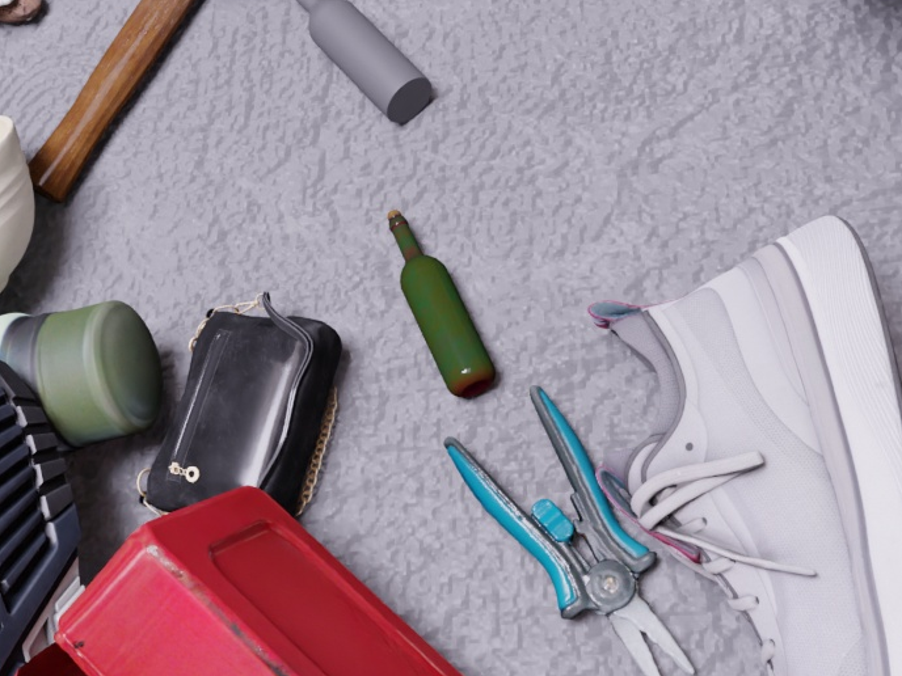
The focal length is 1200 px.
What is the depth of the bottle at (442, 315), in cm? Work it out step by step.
Edges: (390, 211), (478, 395)
Physical size ≈ 10.0 cm
Size in the image = sqrt((478 - 390)^2 + (395 - 211)^2) = 204 px
Distance from the camera = focal length * physical size / size in the image = 1200 * 10.0 / 204 = 58.8 cm
